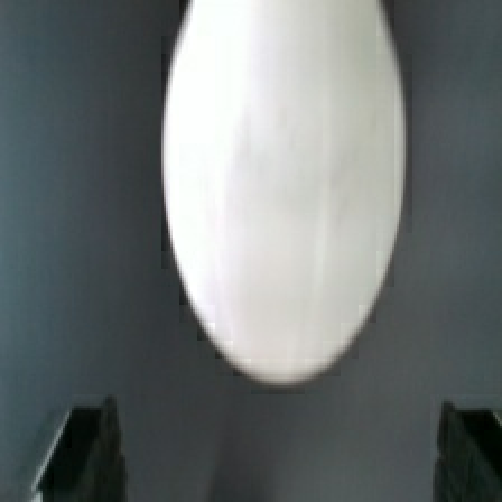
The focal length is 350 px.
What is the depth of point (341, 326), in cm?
8.0
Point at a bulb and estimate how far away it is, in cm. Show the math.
Location: (283, 142)
Edges: (164, 192), (402, 192)
Size in pixels = 402 - 164 = 238 px
True size ≈ 5.2 cm
Distance = focal length × true size / size in pixels = 350 × 5.2 / 238 = 7.6 cm
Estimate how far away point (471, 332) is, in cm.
13.8
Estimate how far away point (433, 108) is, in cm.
12.4
